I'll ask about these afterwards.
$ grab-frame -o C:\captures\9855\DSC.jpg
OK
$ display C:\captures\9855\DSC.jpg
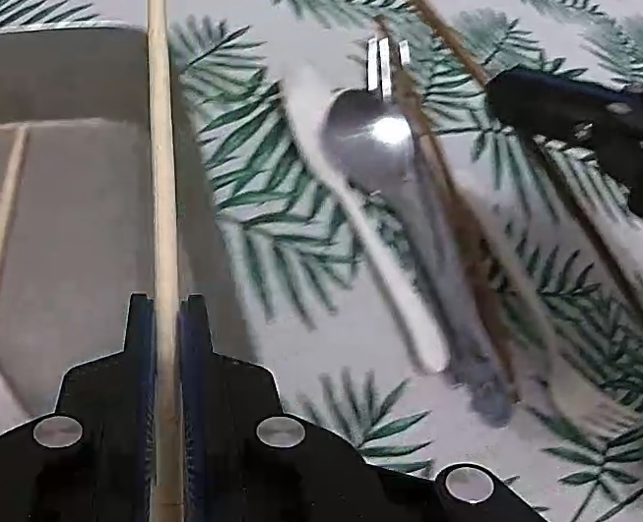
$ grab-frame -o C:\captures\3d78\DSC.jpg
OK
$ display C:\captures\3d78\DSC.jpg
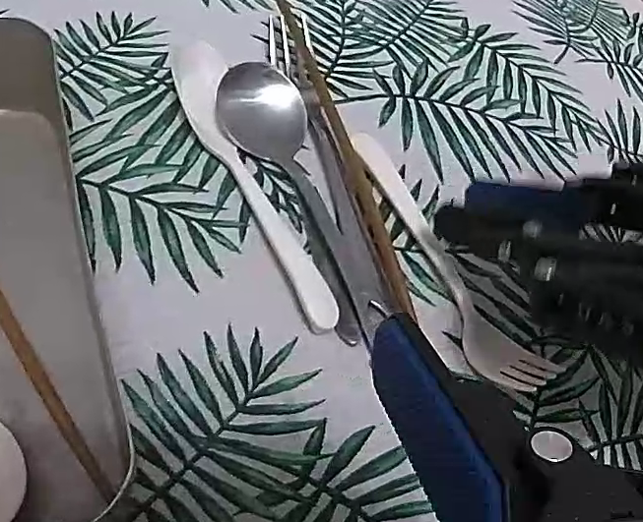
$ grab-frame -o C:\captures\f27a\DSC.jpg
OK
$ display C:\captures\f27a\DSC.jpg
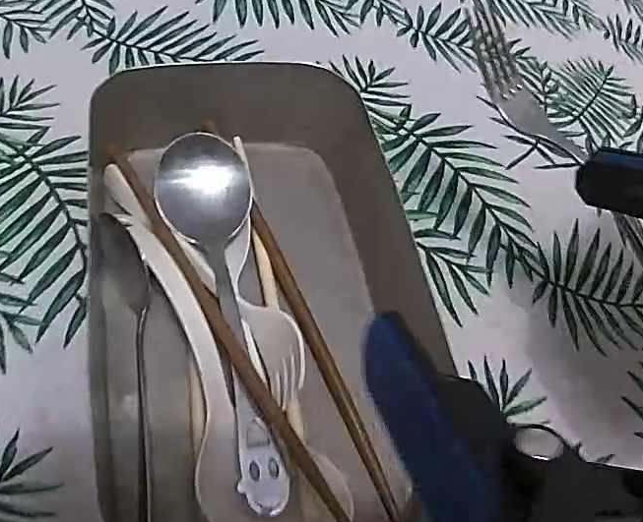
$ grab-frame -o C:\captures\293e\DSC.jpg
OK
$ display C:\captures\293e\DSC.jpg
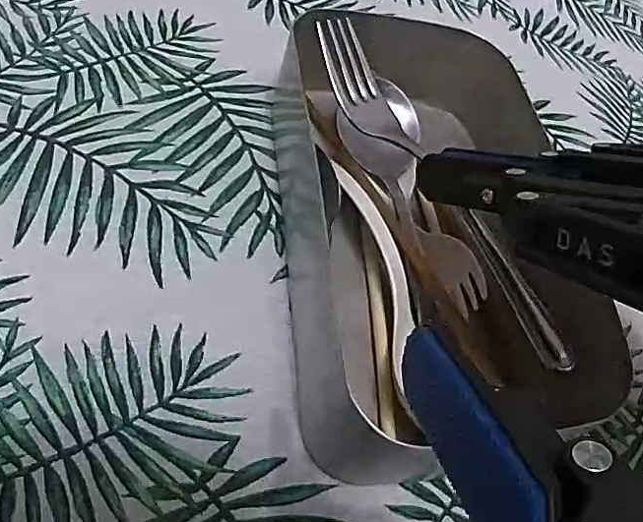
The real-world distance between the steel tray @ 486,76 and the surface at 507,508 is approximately 10.5 inches.
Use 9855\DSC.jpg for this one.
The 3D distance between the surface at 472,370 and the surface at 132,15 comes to 9.7 inches.
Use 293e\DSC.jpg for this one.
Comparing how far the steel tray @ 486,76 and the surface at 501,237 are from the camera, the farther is the steel tray @ 486,76.
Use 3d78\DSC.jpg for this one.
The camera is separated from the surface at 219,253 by 9.5 inches.
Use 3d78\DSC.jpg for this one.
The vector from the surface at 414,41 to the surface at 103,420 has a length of 11.1 inches.
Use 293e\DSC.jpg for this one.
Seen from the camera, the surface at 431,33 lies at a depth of 11.8 inches.
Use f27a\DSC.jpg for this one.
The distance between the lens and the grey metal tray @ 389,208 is 9.9 inches.
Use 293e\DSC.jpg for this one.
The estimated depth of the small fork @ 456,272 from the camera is 9.8 inches.
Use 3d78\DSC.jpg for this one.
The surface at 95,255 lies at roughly 8.9 inches from the camera.
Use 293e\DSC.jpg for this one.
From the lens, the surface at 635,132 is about 15.7 inches away.
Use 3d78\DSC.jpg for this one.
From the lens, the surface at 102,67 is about 11.1 inches away.
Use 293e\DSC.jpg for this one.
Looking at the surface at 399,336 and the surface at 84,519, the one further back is the surface at 399,336.
